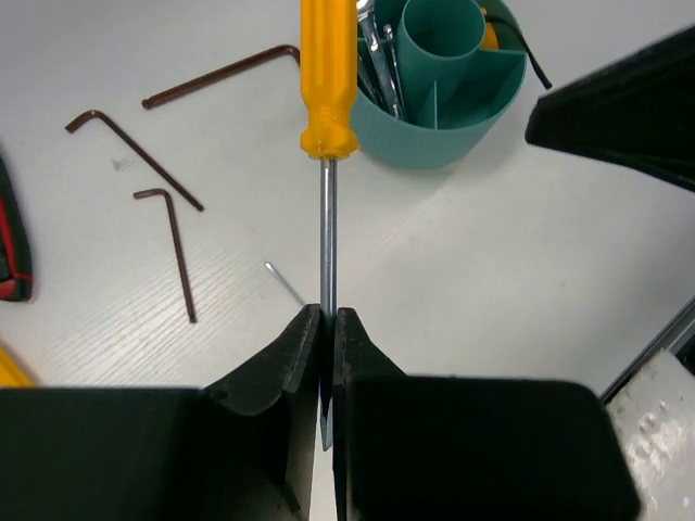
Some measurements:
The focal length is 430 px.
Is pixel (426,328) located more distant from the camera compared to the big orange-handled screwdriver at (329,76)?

Yes.

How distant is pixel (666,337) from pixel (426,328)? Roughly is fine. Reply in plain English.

The 3D distance between pixel (426,328) and pixel (666,337) comes to 0.23 metres.

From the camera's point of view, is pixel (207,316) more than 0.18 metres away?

Yes.

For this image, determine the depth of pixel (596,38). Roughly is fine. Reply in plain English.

In this image, the depth of pixel (596,38) is roughly 0.45 metres.

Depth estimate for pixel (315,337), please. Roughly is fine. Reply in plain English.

The z-distance from the camera to pixel (315,337) is 0.12 metres.

